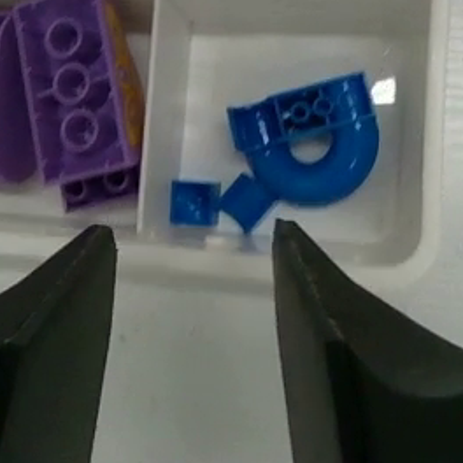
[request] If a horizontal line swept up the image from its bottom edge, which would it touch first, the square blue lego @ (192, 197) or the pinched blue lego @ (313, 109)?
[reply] The square blue lego.
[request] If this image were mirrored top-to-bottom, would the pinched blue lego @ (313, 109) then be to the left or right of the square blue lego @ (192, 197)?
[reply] Right.
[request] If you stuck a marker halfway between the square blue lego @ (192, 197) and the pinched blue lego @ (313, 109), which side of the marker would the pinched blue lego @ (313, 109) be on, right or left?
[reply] Right.
